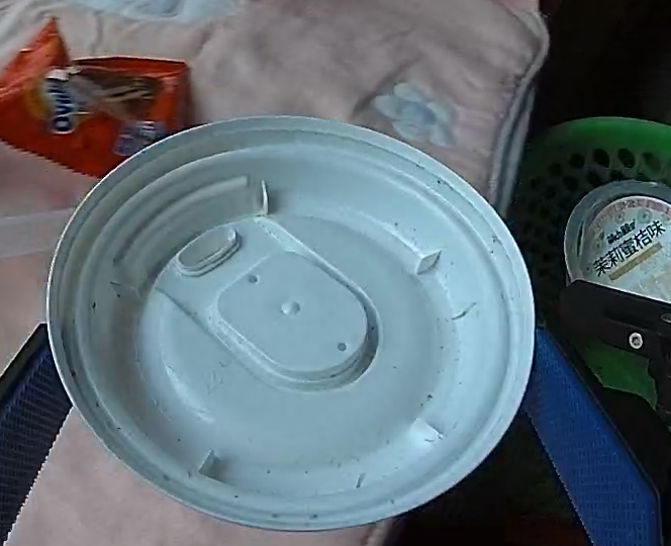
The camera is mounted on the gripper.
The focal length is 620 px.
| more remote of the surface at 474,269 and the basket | The basket. |
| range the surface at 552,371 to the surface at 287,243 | 0.06 meters. |
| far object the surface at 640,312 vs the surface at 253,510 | The surface at 640,312. |
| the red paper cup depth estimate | Not in the image. |
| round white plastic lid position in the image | 289,321 |
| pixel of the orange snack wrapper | 92,107 |
